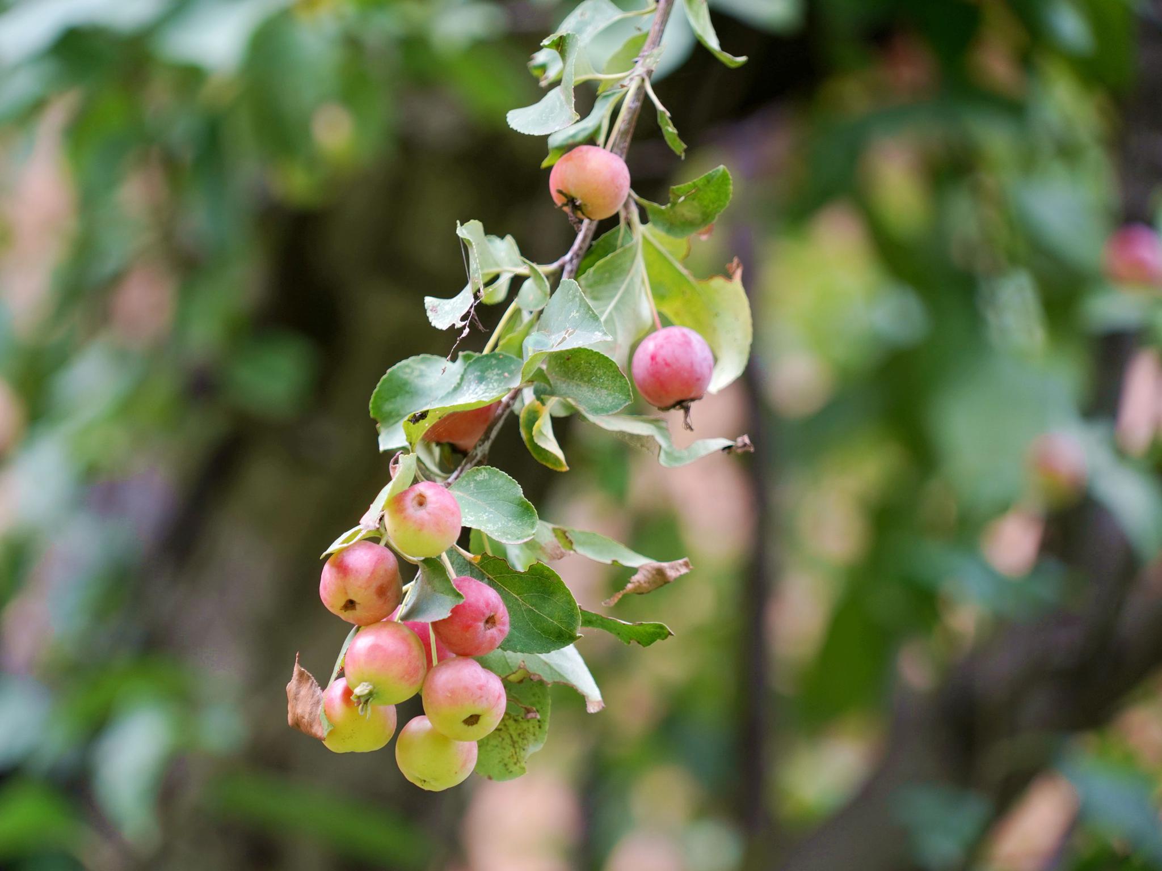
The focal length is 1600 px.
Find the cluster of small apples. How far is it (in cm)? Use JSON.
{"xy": [414, 648], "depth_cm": 45.3}
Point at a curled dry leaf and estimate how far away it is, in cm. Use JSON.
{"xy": [651, 578], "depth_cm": 47.7}
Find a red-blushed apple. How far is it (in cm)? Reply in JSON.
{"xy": [384, 663], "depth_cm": 44.4}
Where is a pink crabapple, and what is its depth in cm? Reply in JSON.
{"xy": [673, 367], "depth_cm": 50.3}
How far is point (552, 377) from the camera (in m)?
0.479
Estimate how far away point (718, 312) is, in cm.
54.8
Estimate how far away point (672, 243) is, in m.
0.546
